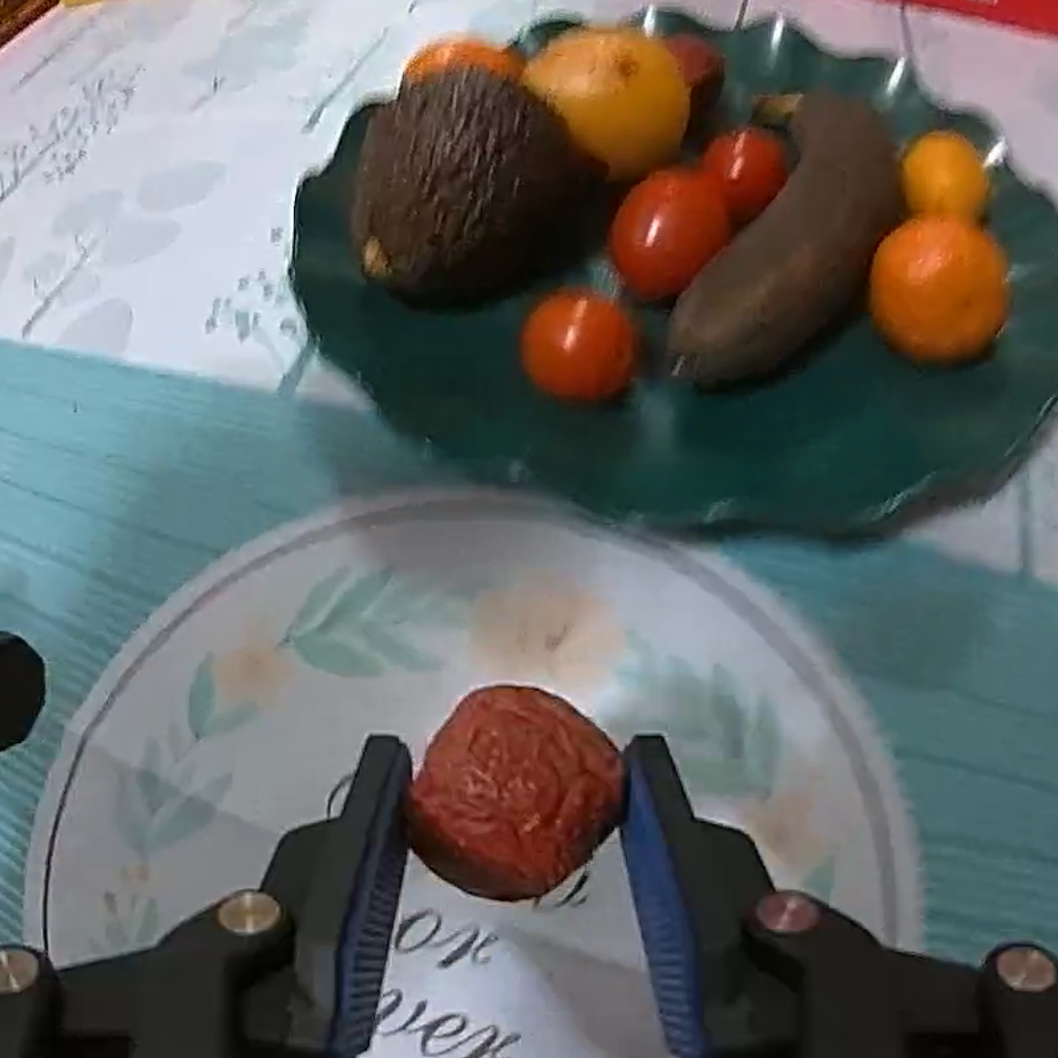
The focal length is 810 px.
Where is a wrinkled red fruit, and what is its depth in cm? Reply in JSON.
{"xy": [517, 808], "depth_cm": 10.9}
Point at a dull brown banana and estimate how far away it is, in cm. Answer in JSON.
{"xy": [790, 243], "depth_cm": 18.6}
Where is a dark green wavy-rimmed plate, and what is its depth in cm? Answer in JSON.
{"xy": [909, 469], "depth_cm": 16.7}
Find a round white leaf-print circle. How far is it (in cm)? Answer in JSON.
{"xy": [271, 695], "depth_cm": 18.2}
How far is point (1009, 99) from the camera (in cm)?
28.0
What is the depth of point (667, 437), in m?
0.197
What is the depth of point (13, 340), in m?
0.258
